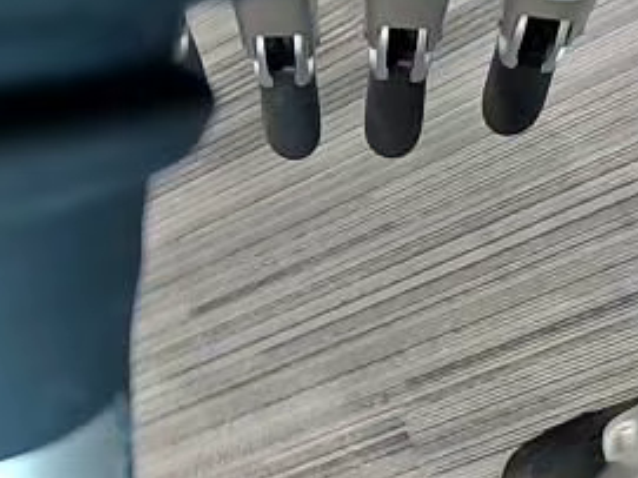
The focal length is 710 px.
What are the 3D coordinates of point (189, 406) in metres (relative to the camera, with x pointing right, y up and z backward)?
(-0.112, -0.145, -0.606)

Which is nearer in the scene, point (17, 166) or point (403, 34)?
point (17, 166)

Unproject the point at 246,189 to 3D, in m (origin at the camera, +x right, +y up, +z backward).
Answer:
(-0.062, 0.041, -0.621)

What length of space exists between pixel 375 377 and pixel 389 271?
87mm

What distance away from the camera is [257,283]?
605 millimetres

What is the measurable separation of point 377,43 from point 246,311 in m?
0.460

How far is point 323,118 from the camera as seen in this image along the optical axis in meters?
0.609

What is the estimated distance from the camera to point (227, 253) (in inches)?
24.30

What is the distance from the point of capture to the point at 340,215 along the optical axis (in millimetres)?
592

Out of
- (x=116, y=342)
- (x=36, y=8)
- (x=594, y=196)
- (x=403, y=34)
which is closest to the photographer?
(x=36, y=8)

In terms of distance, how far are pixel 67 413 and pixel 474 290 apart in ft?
1.647

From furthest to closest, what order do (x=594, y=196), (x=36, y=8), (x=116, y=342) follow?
1. (x=594, y=196)
2. (x=116, y=342)
3. (x=36, y=8)

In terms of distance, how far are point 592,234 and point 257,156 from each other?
281mm

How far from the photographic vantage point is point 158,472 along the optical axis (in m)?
0.605

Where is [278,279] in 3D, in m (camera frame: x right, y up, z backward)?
(-0.033, -0.035, -0.600)

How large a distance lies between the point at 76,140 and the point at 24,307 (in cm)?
1.7

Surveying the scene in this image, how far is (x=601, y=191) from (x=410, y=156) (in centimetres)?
14.9

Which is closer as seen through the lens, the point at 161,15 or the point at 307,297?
the point at 161,15

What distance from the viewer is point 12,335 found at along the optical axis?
2.53 inches

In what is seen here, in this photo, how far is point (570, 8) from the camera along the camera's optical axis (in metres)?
0.140

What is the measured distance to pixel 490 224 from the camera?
555 mm

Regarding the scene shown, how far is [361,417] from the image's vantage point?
0.562 m

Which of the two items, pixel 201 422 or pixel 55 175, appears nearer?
pixel 55 175
